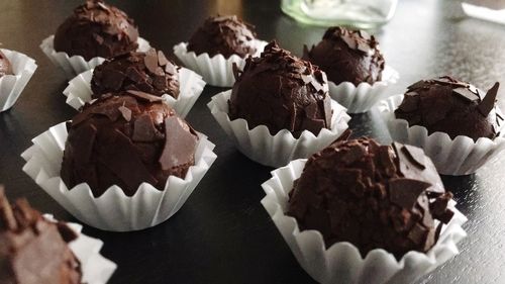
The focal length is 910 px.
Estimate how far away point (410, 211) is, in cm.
18.9
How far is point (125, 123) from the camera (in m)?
0.204
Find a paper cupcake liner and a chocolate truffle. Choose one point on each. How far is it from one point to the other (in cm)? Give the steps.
Paper cupcake liner: pixel (112, 197), depth: about 20.4 cm
Chocolate truffle: pixel (372, 197), depth: about 18.9 cm
Gap in the image plane: about 5.6 cm
Depth gap = 20.4 - 18.9 = 1.5 cm
Distance = sqrt(gap in the image plane^2 + depth gap^2) = sqrt(5.6^2 + 1.5^2) = 5.8 cm
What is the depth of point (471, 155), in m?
0.239
